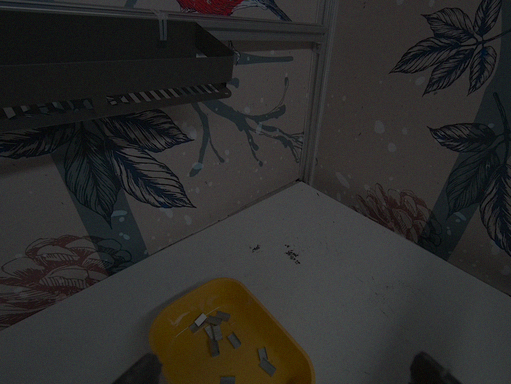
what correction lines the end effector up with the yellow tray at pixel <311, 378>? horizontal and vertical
4.0 centimeters right, 24.8 centimeters down
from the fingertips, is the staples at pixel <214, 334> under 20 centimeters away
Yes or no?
No
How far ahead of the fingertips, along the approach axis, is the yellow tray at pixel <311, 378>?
15.7 centimeters
